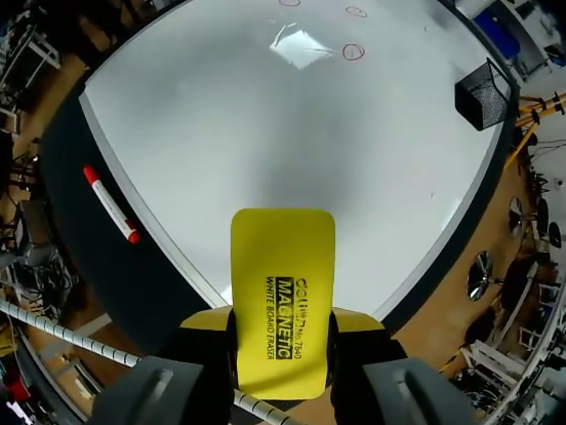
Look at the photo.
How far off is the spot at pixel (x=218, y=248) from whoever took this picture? Approx. 21.4 cm
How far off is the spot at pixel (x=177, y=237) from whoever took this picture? Approx. 21.2 cm
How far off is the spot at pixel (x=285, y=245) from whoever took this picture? Approx. 9.1 cm
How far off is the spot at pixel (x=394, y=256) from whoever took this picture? Approx. 22.3 cm
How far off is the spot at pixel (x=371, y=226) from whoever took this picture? Approx. 22.3 cm
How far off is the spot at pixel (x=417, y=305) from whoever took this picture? Approx. 22.9 cm
